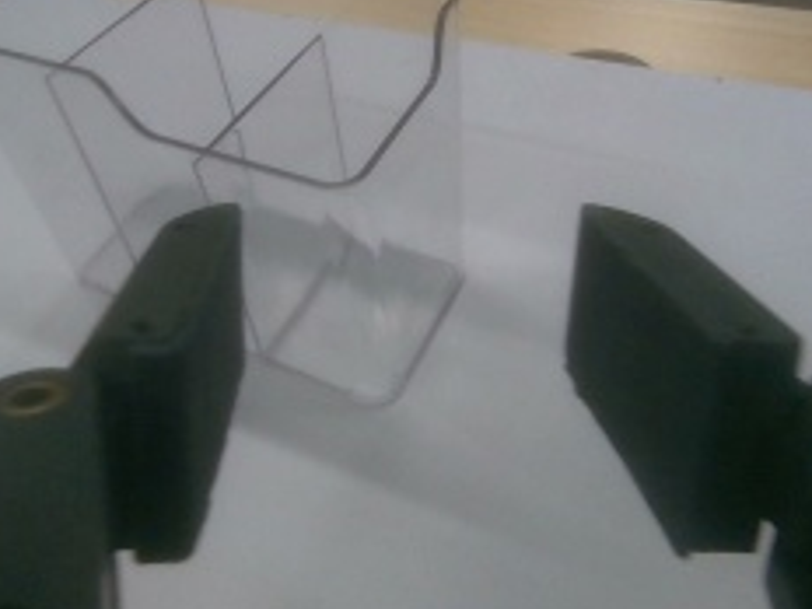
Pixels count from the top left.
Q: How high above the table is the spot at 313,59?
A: 75 mm
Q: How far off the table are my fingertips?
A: 109 mm
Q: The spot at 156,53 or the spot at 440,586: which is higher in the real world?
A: the spot at 156,53
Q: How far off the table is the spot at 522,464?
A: 0 mm
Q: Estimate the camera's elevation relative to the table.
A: 192 mm
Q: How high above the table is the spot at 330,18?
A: 85 mm
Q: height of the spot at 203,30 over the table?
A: 78 mm
